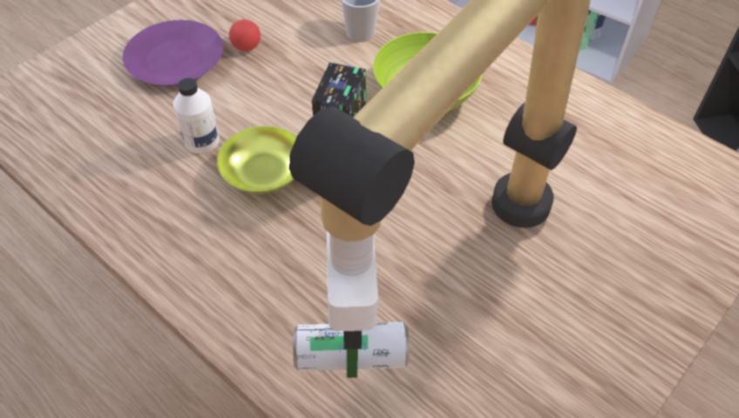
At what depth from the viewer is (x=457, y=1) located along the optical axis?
2596 mm

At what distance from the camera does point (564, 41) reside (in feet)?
2.81

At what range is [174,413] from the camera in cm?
166.0

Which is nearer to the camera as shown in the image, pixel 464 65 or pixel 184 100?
pixel 464 65

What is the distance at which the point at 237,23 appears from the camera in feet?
4.56

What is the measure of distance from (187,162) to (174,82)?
0.619 feet

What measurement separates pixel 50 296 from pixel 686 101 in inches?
77.13

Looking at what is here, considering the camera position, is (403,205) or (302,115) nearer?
(403,205)

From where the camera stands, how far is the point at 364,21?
139.3cm

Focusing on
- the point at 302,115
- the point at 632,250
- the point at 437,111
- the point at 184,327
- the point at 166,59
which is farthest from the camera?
the point at 166,59

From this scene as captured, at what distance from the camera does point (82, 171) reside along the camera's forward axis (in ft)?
4.04

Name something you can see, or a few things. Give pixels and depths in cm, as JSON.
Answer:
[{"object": "bottle", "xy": [195, 117], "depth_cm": 119.0}, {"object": "bowl", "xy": [257, 159], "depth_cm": 124.2}]

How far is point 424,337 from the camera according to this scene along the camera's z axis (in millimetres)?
1039

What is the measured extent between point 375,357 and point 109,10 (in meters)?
2.17

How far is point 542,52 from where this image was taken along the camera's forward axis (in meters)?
0.89

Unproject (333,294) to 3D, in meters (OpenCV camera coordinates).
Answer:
(-0.035, 0.082, 0.694)

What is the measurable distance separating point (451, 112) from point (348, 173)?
776 mm

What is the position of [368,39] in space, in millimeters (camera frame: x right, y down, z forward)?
(-3, -337, 1440)
